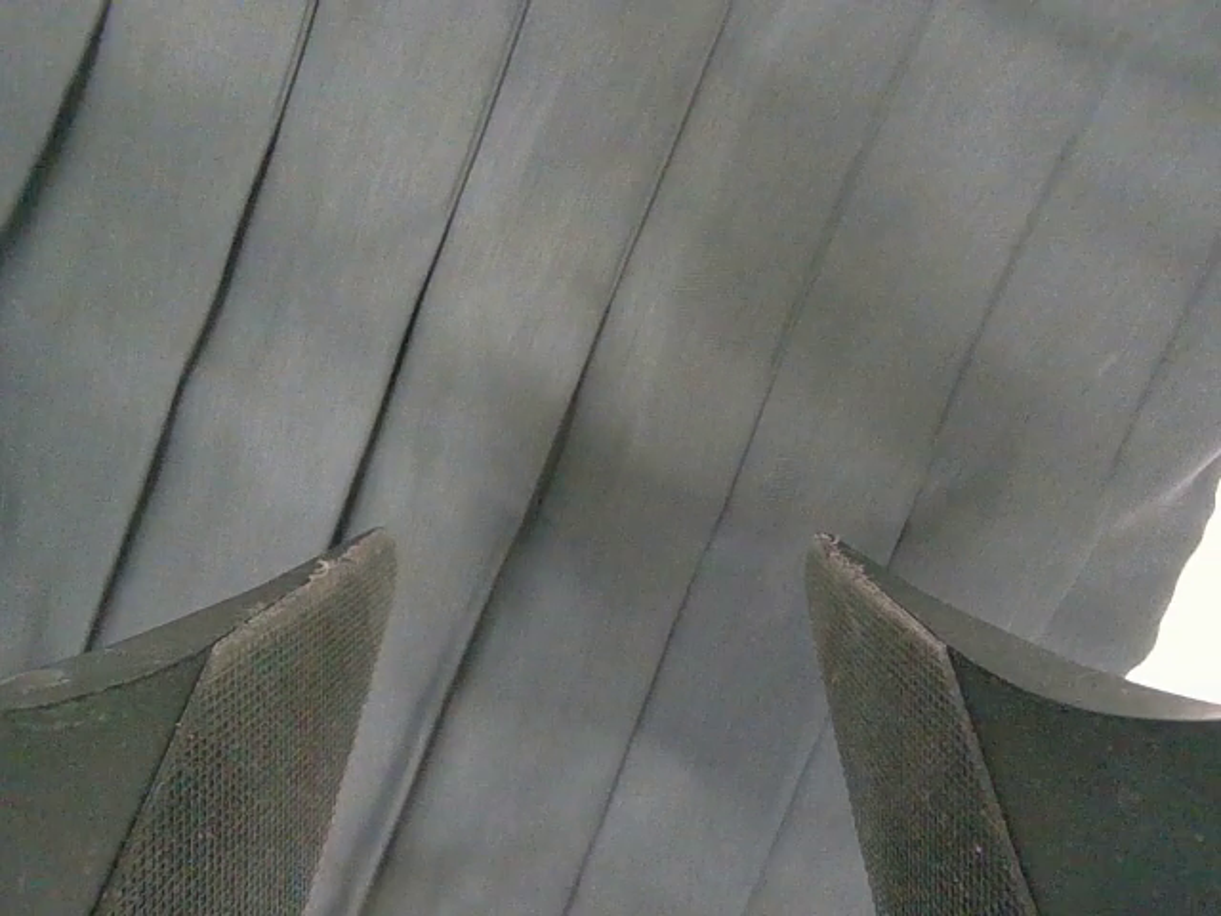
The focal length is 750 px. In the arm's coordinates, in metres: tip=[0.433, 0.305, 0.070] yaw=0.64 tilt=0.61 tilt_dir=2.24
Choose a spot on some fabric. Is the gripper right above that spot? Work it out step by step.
Fabric: at (600, 296)
Where the gripper would land: (610, 478)
Error right in the image ~ -0.003 m
Error up in the image ~ 0.047 m
Image right, in the arm's axes = (cos(yaw), sin(yaw)) = (cos(0.64), sin(0.64)) = (0.802, 0.597)
Image up, in the arm's axes = (-sin(yaw), cos(yaw)) = (-0.597, 0.802)
Move = error right * image right + error up * image up = -0.003 * (0.802, 0.597) + 0.047 * (-0.597, 0.802) = (-0.030, 0.036) m
New position = tip + move = (0.433, 0.305) + (-0.030, 0.036) = (0.403, 0.341) m
Distance to move = sqrt((-0.030)**2 + 0.036**2) = 0.047 m
Lined up (within 0.02 m)? 0.047 >= 0.02, so no
